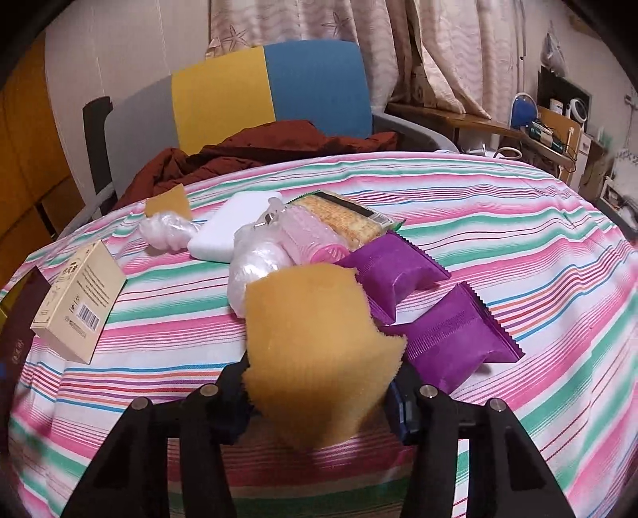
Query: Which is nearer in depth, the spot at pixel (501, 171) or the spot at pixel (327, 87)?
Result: the spot at pixel (501, 171)
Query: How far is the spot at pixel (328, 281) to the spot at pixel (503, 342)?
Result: 93 millimetres
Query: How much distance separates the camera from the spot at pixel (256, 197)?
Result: 240 millimetres
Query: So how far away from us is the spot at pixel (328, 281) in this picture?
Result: 114 millimetres
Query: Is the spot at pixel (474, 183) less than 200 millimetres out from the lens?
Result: no
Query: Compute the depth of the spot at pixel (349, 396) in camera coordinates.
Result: 76 millimetres
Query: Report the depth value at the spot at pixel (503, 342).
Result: 91 millimetres
